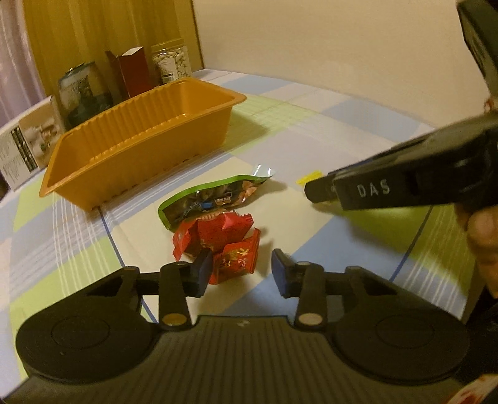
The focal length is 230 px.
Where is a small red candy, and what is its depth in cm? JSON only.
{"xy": [237, 259], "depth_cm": 15.5}
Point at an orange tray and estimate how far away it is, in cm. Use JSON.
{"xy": [103, 161], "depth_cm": 20.3}
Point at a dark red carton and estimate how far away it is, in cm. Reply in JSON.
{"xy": [135, 70], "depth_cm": 44.7}
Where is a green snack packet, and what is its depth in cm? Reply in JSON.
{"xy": [211, 198], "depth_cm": 20.1}
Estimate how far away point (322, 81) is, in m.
0.431
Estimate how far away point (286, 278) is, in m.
0.097
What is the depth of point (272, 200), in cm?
22.0
